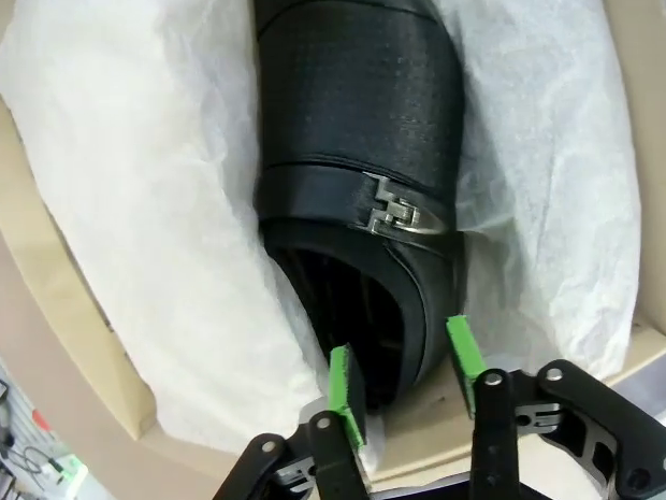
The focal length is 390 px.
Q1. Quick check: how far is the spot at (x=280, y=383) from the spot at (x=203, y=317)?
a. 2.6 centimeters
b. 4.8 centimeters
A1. b. 4.8 centimeters

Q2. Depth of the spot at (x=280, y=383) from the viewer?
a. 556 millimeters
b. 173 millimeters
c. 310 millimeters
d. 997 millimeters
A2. b. 173 millimeters

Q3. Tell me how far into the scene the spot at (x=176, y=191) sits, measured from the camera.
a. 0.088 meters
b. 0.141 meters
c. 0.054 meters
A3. b. 0.141 meters

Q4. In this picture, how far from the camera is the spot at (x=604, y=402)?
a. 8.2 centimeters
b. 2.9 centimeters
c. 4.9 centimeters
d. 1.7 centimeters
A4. a. 8.2 centimeters

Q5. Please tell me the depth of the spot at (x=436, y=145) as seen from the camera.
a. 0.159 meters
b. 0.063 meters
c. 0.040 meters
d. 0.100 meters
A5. a. 0.159 meters

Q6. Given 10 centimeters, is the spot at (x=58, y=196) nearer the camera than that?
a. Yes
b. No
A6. b. No

